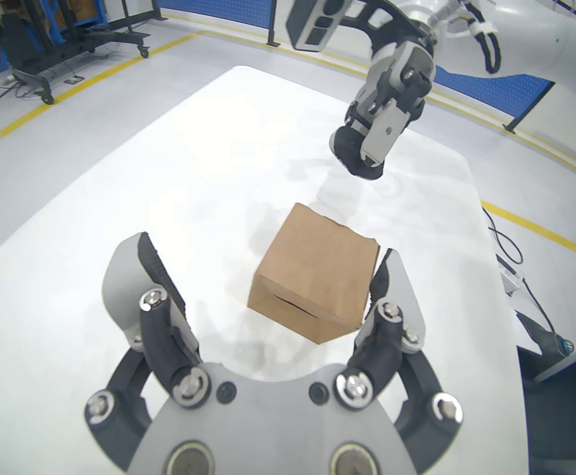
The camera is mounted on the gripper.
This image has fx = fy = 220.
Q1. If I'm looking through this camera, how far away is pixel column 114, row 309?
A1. Around 7.2cm

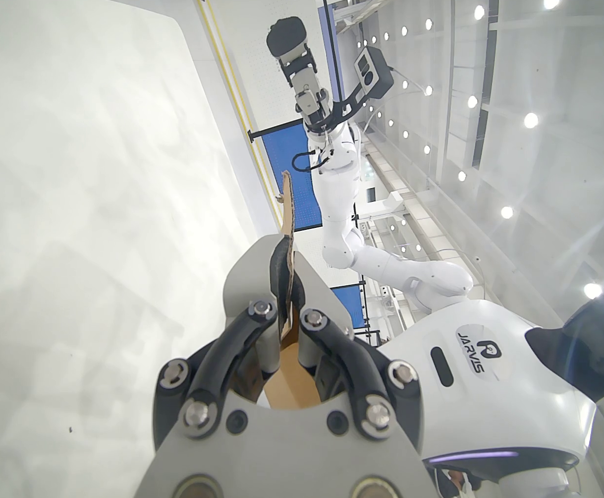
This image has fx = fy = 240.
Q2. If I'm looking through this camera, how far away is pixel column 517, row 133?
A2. Around 363.5cm

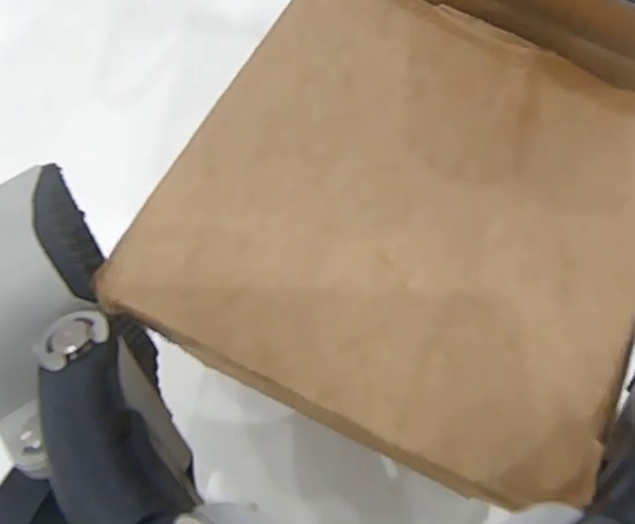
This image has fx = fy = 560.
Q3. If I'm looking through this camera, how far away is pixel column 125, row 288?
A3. Around 8.9cm

